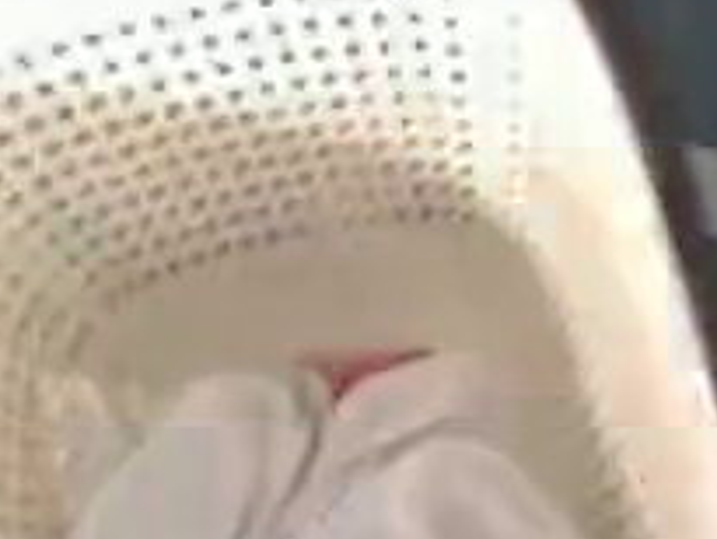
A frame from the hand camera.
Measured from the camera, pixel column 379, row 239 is 54 cm away.
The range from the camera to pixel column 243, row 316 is 54 cm.
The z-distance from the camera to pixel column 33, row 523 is 50 cm.
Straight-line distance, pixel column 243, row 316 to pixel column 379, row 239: 7 cm.
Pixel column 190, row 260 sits 54 cm from the camera.
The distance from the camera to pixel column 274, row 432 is 50 cm.
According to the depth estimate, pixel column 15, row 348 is 52 cm from the camera.
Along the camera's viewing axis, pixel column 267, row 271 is 55 cm out.
